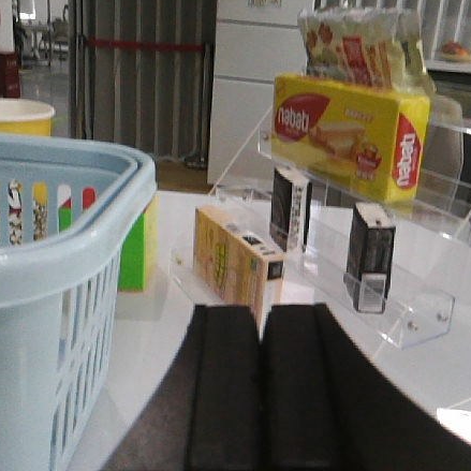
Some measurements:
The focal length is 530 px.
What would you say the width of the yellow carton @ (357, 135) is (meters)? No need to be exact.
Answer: 0.09 meters
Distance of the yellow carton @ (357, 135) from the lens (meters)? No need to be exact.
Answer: 0.49 meters
